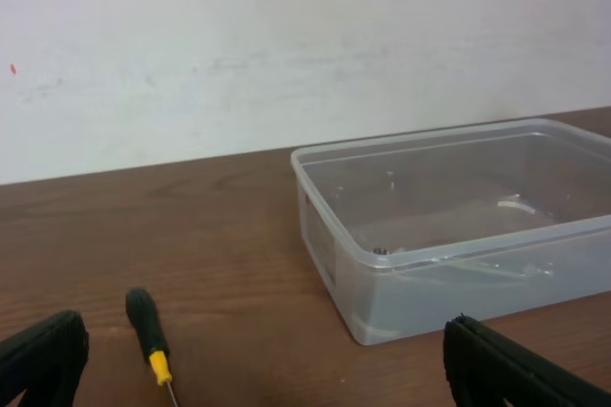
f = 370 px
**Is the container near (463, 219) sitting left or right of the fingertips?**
Right.

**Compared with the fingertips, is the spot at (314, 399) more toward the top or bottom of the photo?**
Bottom.

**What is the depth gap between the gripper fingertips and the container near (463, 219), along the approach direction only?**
Approximately 0.300 metres.

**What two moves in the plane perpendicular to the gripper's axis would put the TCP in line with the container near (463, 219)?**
0.227 metres to the right; 0.129 metres down.

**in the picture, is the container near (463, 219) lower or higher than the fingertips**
Higher.

